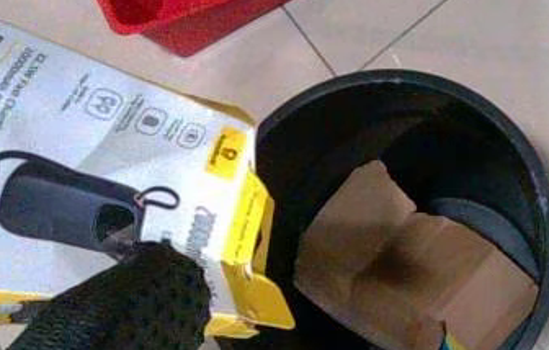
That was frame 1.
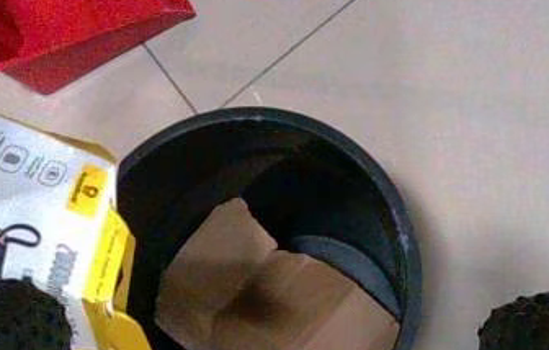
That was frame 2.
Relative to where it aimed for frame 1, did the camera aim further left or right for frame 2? Right
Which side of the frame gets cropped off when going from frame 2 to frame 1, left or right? Right
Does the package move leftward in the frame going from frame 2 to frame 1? No
